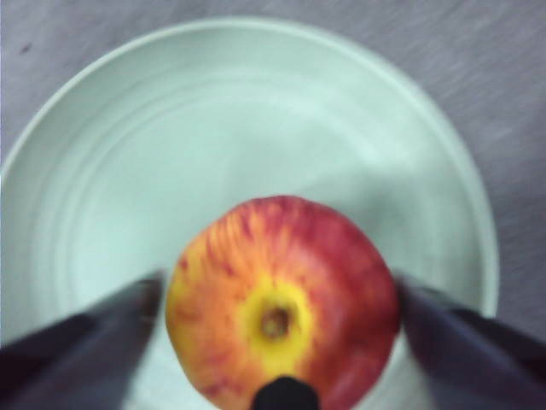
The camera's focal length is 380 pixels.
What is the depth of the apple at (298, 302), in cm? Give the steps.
Physical size ≈ 6.7 cm
Edges: (166, 302), (397, 302)
Size in the image = 397 - 166 = 231 px
Distance = focal length · physical size / size in the image = 380 · 6.7 / 231 = 11.0 cm
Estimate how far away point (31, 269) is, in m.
0.182
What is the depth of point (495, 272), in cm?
16.7
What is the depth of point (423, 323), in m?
0.112
